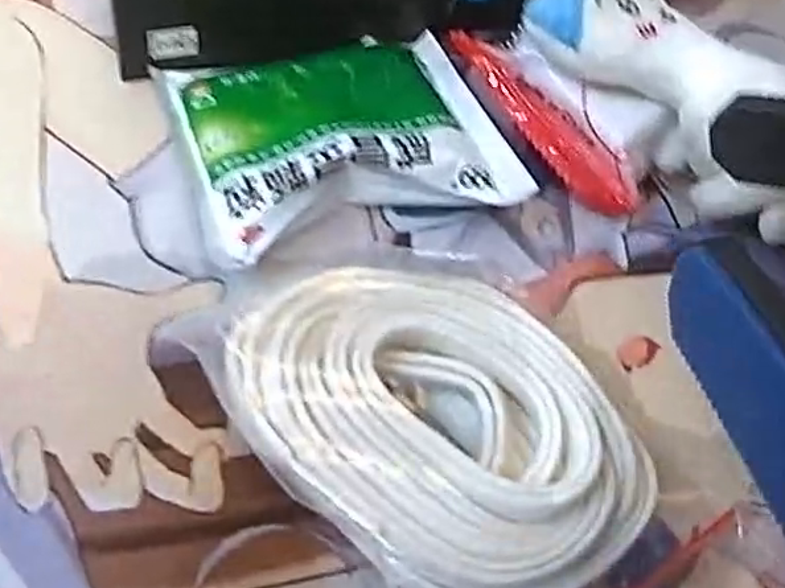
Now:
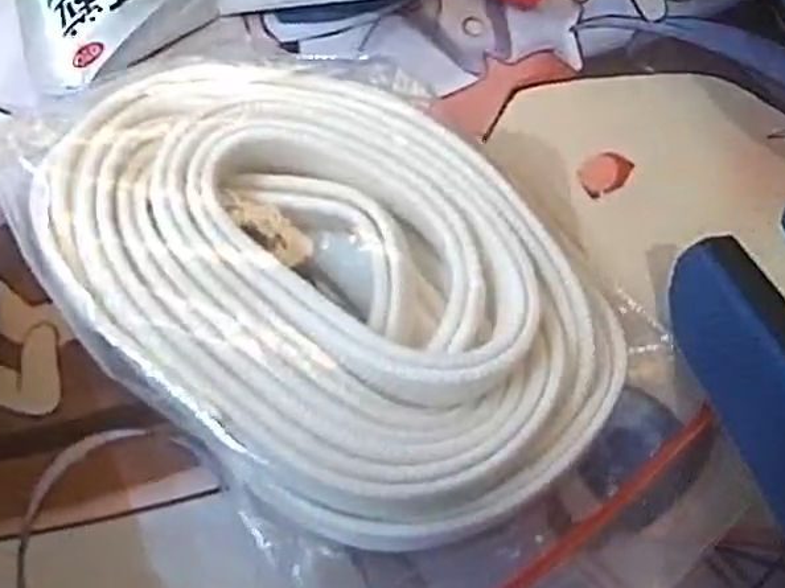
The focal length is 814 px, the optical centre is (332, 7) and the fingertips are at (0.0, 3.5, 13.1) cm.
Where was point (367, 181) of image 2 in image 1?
[482, 361]
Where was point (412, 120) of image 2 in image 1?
[514, 315]
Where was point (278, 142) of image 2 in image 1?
[420, 329]
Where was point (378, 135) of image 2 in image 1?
[491, 327]
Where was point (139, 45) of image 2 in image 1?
[291, 229]
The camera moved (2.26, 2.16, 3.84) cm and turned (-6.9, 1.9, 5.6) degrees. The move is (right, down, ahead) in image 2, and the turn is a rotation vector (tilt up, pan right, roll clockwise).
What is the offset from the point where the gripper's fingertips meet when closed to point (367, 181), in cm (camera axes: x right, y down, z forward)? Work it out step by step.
In image 1: (482, 361)
Lens distortion: too large to triangulate
Depth by eye: about 10.9 cm
Right of the camera = (x - centre x) * depth / focal length = (367 - 332) * 10.9 / 814 = 0.5 cm
Down from the camera = (y - centre y) * depth / focal length = (181 - 7) * 10.9 / 814 = 2.3 cm
Offset = (right, down, depth) - fingertips = (0.5, 2.3, 10.9) - (0.0, 3.5, 13.1) = (0.5, -1.2, -2.2) cm
Between the fingers? maybe
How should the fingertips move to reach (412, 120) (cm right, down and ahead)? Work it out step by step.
In image 1: (514, 315)
Lens distortion: too large to triangulate
Depth by eye: about 11.7 cm
Right of the camera = (x - centre x) * depth / focal length = (412 - 332) * 11.7 / 814 = 1.1 cm
Down from the camera = (y - centre y) * depth / focal length = (120 - 7) * 11.7 / 814 = 1.6 cm
Offset = (right, down, depth) - fingertips = (1.1, 1.6, 11.7) - (0.0, 3.5, 13.1) = (1.1, -1.9, -1.4) cm
Between the fingers? no
